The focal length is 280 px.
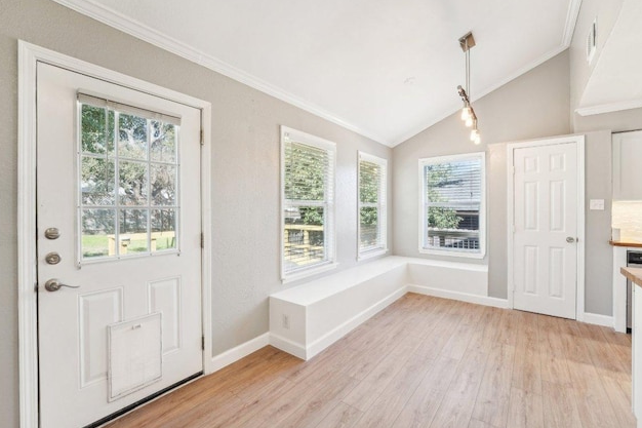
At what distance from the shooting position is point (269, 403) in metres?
1.95

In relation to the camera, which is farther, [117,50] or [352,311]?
[352,311]

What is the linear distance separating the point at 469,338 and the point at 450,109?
3.28 metres

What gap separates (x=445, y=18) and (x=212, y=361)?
12.1 feet

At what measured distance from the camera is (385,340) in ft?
9.50

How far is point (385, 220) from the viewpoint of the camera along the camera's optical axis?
486 centimetres

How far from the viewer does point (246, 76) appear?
8.22 ft

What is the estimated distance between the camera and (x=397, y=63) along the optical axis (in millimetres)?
3052

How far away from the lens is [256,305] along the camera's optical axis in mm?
2663

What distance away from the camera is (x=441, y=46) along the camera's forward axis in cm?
302

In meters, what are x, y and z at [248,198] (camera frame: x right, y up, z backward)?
(-0.66, 0.14, -2.58)

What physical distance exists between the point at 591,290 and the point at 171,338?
14.3 ft

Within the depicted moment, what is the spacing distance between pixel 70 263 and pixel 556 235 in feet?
15.3

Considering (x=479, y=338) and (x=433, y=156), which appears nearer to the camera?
(x=479, y=338)

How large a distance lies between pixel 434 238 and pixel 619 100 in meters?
2.71

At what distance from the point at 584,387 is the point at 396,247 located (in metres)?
3.11

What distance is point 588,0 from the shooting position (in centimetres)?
260

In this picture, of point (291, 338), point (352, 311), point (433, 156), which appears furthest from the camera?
point (433, 156)

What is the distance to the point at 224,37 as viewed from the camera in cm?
213

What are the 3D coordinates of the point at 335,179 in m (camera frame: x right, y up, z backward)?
(0.19, 0.45, -3.67)

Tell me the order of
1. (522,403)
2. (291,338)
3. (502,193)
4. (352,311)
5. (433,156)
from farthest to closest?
1. (433,156)
2. (502,193)
3. (352,311)
4. (291,338)
5. (522,403)

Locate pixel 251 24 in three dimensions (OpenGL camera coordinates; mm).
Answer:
(-517, 1418, -2099)

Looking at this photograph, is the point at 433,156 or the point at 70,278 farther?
the point at 433,156
